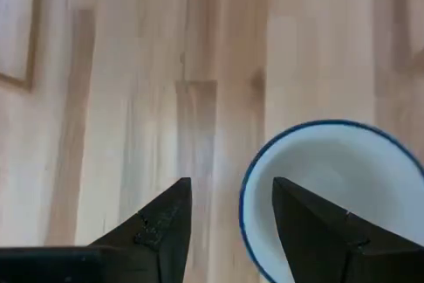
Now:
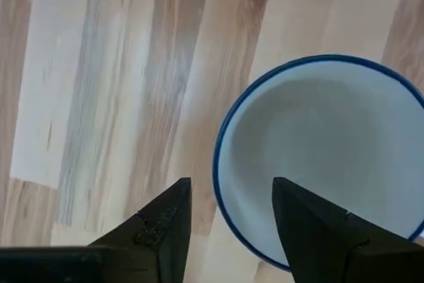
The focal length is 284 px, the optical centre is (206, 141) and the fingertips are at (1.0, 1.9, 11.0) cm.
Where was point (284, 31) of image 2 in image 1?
[285, 108]
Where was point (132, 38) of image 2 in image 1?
[163, 138]
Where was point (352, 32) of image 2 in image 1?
[342, 98]
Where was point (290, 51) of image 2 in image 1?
[293, 123]
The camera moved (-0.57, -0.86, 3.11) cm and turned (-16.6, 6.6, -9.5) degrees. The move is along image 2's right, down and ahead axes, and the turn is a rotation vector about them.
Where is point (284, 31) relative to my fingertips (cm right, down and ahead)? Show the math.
In image 1: (285, 108)
Lens distortion: small
With the camera's turn undone = (285, 108) rotated by (16.6, -6.6, 9.5) degrees = (267, 34)
Disparity in x = 267 - 284 = -17 px
Pixels from centre = 267 - 206 = 61 px
Depth = (focal length * move right - pixels from centre * move ahead) / disparity = (284 * (-0.57) - 61 * 3.11) / (-17) = (-161.88 - 189.71) / (-17) = -351.59 / (-17) = 20.7 cm
Right of the camera = (x - centre x) * depth / focal length = (284 - 206) * 20.7 / 284 = 5.7 cm
Down from the camera = (y - centre y) * depth / focal length = (31 - 141) * 20.7 / 284 = -8.0 cm
From the fingertips = (right, down, depth) - fingertips = (5.7, -8.0, 20.7) - (1.0, 1.9, 11.0) = (4.7, -9.9, 9.7) cm
Is that point where the fingertips would close? no
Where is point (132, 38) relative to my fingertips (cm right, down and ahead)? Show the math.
In image 1: (163, 138)
Lens distortion: small
With the camera's turn undone = (163, 138) rotated by (16.6, -6.6, 9.5) degrees = (134, 41)
Disparity in y = 41 - 38 = 3 px, too small to triangulate
Estimated depth: about 21.1 cm
Right of the camera = (x - centre x) * depth / focal length = (132 - 206) * 21.1 / 284 = -5.5 cm
Down from the camera = (y - centre y) * depth / focal length = (38 - 141) * 21.1 / 284 = -7.7 cm
From the fingertips = (right, down, depth) - fingertips = (-5.5, -7.7, 21.1) - (1.0, 1.9, 11.0) = (-6.5, -9.6, 10.1) cm
Is that point where the fingertips would close? no
